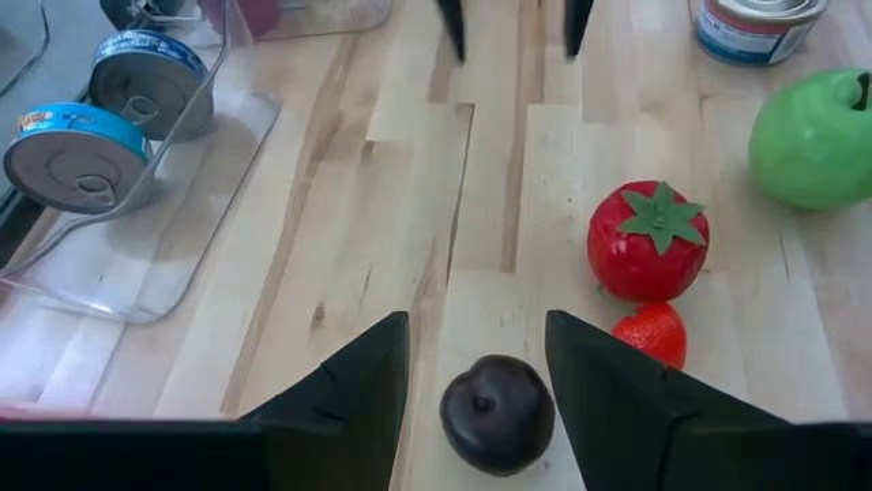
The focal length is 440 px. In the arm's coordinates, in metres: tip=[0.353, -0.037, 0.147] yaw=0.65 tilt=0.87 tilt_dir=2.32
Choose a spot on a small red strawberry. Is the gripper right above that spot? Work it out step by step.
Small red strawberry: pixel (651, 332)
Where the gripper would land: (491, 408)
Error right in the image ≈ 0.087 m
Error up in the image ≈ 0.039 m
Image right, in the arm's axes = (cos(yaw), sin(yaw)) = (cos(0.65), sin(0.65)) = (0.796, 0.605)
Image up, in the arm's axes = (-sin(yaw), cos(yaw)) = (-0.605, 0.796)
Move = error right × image right + error up × image up = 0.087 × (0.796, 0.605) + 0.039 × (-0.605, 0.796) = (0.046, 0.084) m
Target = tip + move = (0.353, -0.037) + (0.046, 0.084) = (0.399, 0.047) m
Distance to move = √(0.046² + 0.084²) = 0.096 m
Lined up (within 0.02 m)? 0.096 ≥ 0.02, so no
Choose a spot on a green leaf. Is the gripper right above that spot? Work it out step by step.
Green leaf: pixel (636, 199)
Where the gripper would land: (491, 408)
Error right in the image ≈ 0.085 m
Error up in the image ≈ 0.104 m
Image right, in the arm's axes = (cos(yaw), sin(yaw)) = (cos(0.65), sin(0.65)) = (0.796, 0.605)
Image up, in the arm's axes = (-sin(yaw), cos(yaw)) = (-0.605, 0.796)
Move = error right × image right + error up × image up = 0.085 × (0.796, 0.605) + 0.104 × (-0.605, 0.796) = (0.005, 0.134) m
Target = tip + move = (0.353, -0.037) + (0.005, 0.134) = (0.358, 0.097) m
Distance to move = √(0.005² + 0.134²) = 0.134 m
Lined up (within 0.02 m)? 0.134 ≥ 0.02, so no
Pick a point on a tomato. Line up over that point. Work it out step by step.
Tomato: pixel (649, 227)
Where the gripper would land: (491, 408)
Error right in the image ≈ 0.088 m
Error up in the image ≈ 0.086 m
Image right, in the arm's axes = (cos(yaw), sin(yaw)) = (cos(0.65), sin(0.65)) = (0.796, 0.605)
Image up, in the arm's axes = (-sin(yaw), cos(yaw)) = (-0.605, 0.796)
Move = error right × image right + error up × image up = 0.088 × (0.796, 0.605) + 0.086 × (-0.605, 0.796) = (0.018, 0.122) m
Target = tip + move = (0.353, -0.037) + (0.018, 0.122) = (0.371, 0.085) m
Distance to move = √(0.018² + 0.122²) = 0.123 m
Lined up before the move (within 0.02 m)? 0.123 ≥ 0.02, so no
